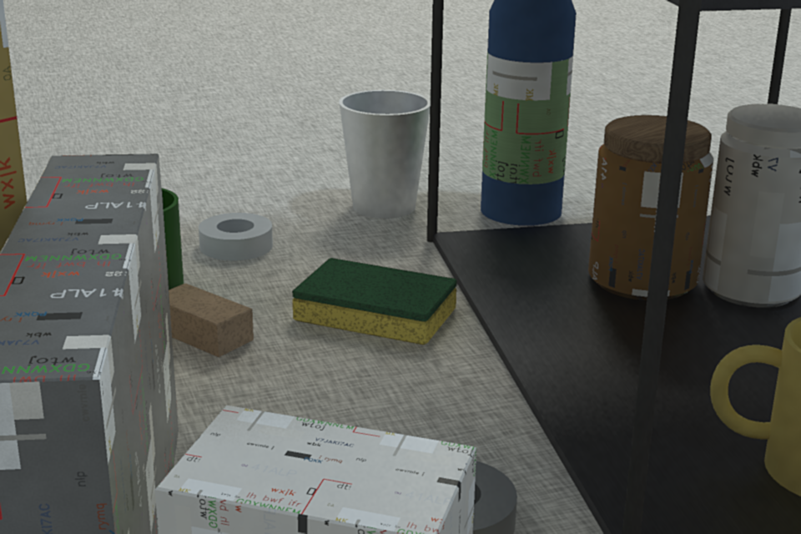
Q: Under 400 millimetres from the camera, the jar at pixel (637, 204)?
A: No
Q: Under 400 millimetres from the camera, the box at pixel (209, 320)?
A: No
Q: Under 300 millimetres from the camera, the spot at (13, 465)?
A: No
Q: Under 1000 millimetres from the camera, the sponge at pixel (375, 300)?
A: Yes
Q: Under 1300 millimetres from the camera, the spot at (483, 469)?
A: Yes
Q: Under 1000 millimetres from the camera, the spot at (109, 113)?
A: No
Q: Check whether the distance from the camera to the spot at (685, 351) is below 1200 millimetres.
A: Yes
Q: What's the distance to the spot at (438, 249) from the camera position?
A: Around 1019 millimetres.
